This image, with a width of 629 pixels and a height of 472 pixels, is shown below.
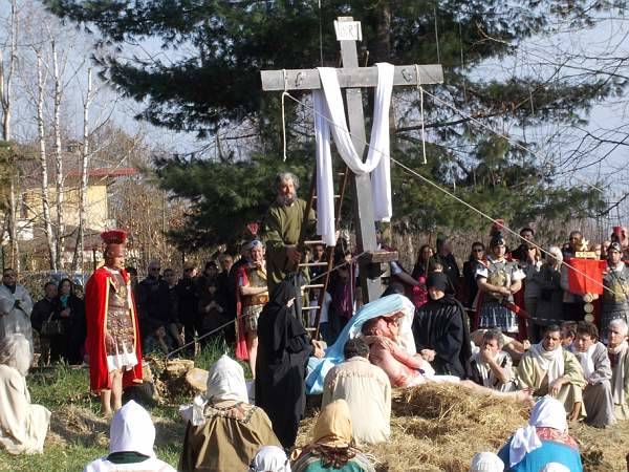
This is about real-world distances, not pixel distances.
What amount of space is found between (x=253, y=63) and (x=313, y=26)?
1.24 meters

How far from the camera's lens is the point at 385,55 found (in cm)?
1582

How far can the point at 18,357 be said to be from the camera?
1001 cm

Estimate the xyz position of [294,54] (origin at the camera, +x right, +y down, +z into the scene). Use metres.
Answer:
(-0.28, -2.52, 15.47)

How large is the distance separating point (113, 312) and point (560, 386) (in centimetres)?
423

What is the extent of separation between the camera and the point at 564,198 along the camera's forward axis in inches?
601

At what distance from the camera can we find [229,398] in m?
7.38

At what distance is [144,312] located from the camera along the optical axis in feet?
46.4

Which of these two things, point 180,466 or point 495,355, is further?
point 495,355

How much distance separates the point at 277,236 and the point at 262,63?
5291mm

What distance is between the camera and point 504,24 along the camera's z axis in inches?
627

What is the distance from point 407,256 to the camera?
71.6ft

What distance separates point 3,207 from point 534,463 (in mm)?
16208

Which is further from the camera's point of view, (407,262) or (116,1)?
(407,262)

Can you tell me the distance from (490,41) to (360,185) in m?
5.11

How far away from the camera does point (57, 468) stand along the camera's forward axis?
8.98 metres

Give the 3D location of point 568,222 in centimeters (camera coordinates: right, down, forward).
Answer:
(352, -18, 1545)

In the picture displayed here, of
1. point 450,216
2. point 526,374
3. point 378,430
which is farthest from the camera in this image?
point 450,216

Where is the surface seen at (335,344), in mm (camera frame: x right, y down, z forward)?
(208, 1049, 10789)

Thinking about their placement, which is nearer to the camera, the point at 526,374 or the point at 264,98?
the point at 526,374

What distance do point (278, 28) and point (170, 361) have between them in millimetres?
5455

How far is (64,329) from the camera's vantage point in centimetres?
1445

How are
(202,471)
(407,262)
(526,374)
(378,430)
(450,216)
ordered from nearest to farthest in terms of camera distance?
(202,471) < (378,430) < (526,374) < (450,216) < (407,262)
